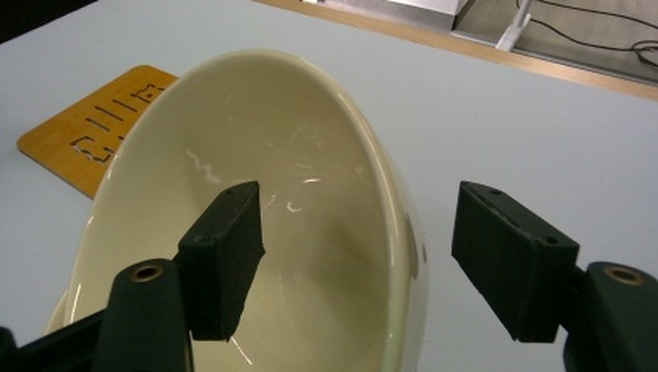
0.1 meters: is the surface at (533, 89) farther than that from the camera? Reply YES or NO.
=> YES
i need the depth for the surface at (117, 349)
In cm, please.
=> 4.9 centimeters
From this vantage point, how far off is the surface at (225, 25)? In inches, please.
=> 16.5 inches
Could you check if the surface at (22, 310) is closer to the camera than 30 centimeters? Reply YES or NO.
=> YES
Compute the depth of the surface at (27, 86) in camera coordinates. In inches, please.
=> 13.6 inches
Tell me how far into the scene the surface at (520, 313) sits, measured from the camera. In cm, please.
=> 7.1 centimeters
